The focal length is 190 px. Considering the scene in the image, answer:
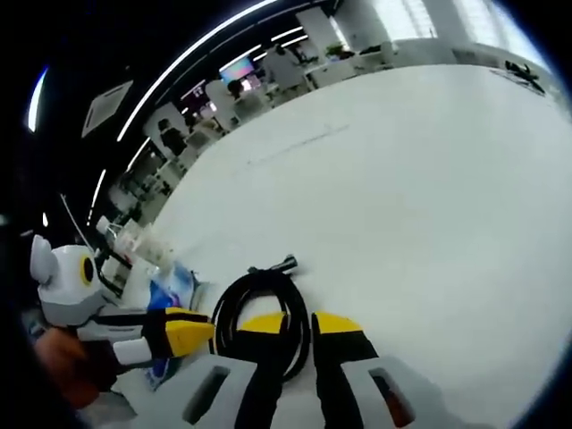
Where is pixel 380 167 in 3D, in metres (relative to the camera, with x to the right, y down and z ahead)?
(0.109, -0.071, 0.217)

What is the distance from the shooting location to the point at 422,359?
0.265ft

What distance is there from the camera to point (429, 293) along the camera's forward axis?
10.8 centimetres

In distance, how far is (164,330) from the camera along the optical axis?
0.345ft

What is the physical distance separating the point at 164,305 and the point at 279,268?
19.4 centimetres

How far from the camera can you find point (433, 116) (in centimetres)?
23.4

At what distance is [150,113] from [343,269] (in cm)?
563.0

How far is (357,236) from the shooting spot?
173 millimetres

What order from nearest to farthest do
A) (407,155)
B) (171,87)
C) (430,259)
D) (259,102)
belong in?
(430,259)
(407,155)
(259,102)
(171,87)

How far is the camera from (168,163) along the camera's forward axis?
3.14 m

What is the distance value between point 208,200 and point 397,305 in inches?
16.53

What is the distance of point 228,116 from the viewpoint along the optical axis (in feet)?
7.87

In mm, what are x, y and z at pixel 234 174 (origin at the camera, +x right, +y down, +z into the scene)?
(-146, -116, 431)

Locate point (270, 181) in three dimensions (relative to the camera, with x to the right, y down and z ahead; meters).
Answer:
(-0.043, -0.071, 0.320)

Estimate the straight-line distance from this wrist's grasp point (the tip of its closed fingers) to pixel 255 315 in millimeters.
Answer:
72

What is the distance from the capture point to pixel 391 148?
23.0 centimetres

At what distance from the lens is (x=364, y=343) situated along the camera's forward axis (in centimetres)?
6.7

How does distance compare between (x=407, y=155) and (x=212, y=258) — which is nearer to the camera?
(x=407, y=155)

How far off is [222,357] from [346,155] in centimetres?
28.1

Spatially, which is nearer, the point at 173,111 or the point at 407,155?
the point at 407,155

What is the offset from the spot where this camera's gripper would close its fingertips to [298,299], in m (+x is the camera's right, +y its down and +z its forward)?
(-0.008, 0.004, 0.010)

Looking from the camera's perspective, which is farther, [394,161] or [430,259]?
[394,161]

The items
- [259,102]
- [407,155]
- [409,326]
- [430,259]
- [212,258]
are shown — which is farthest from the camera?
[259,102]

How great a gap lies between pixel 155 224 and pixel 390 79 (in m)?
1.03

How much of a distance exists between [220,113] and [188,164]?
116.9 centimetres

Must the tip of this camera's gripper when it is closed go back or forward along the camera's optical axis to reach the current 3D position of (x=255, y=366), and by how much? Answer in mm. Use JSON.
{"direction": "back", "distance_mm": 76}

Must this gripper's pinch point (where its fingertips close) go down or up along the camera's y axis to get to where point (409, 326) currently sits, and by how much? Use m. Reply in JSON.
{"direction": "down", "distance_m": 0.019}
